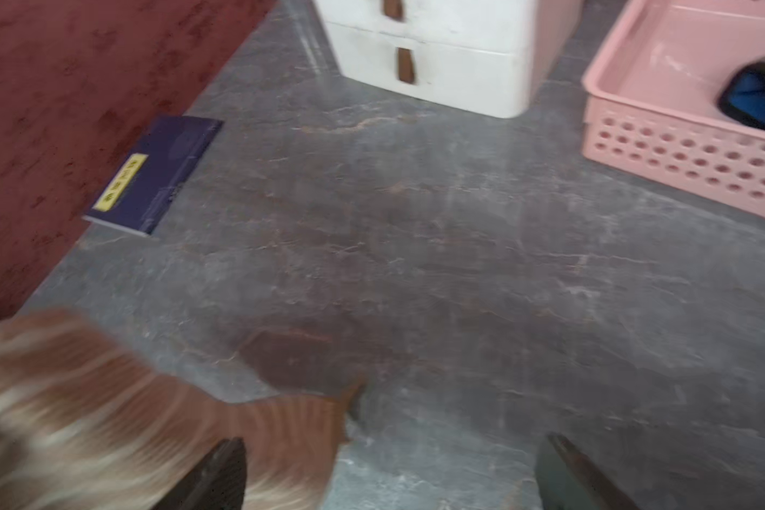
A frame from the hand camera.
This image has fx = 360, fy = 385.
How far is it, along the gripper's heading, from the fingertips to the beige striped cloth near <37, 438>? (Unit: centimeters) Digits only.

0.8

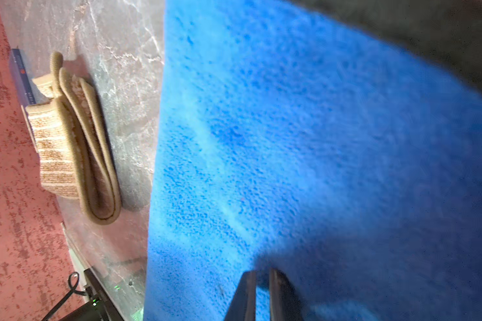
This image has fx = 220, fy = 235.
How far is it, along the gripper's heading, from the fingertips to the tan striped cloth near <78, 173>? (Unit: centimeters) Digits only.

10.5

